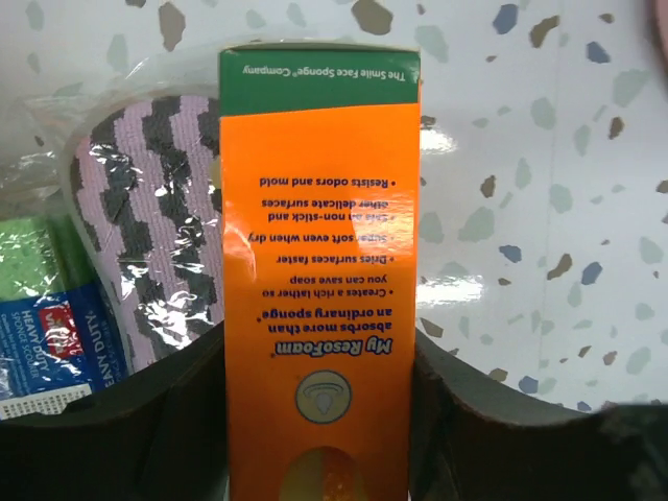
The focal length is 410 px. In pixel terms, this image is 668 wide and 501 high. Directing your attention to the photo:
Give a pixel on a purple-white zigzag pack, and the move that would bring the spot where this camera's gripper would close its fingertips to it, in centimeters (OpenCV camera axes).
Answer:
[147,262], offset (-6.8, -2.1, 1.1)

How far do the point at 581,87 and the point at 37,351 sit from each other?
29.2cm

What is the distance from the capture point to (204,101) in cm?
15.3

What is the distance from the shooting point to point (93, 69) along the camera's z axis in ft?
0.626

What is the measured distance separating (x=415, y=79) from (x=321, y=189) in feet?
0.110

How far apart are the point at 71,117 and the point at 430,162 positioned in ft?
0.596

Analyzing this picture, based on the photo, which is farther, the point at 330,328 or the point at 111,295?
the point at 111,295

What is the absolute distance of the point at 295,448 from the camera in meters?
0.102

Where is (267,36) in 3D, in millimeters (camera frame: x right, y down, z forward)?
(-36, -107, 198)

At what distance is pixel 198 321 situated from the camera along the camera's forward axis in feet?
0.548

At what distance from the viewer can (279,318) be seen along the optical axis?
0.322ft

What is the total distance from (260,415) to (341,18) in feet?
0.614

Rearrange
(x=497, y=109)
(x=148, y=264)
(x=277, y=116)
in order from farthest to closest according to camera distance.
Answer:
(x=497, y=109) > (x=148, y=264) > (x=277, y=116)

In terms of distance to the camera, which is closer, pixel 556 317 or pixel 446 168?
pixel 446 168

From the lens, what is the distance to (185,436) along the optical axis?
86 mm

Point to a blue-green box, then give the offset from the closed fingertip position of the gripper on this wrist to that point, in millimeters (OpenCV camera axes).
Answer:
[47, 314], offset (-105, -1, 7)

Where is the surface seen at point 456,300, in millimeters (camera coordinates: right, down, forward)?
(69, 28, 243)

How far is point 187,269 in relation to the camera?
16.2 cm

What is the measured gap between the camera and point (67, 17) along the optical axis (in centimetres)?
18.5

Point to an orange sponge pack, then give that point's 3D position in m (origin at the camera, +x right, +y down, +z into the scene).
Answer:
[318,293], at (-0.005, 0.010, 0.098)
